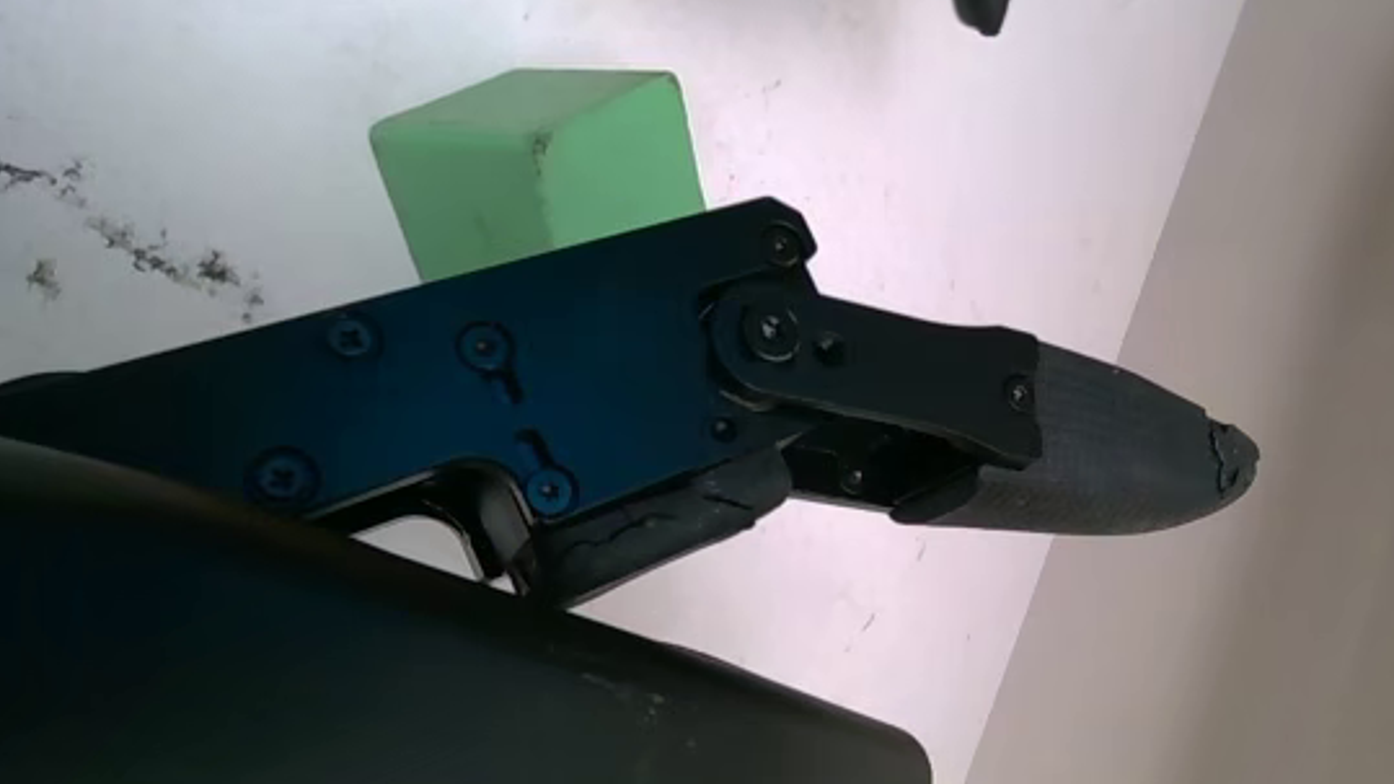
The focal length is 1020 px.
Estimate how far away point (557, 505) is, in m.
0.081
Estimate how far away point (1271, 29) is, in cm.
85.9
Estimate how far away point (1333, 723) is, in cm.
76.7
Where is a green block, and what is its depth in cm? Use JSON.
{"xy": [526, 164], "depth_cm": 19.5}
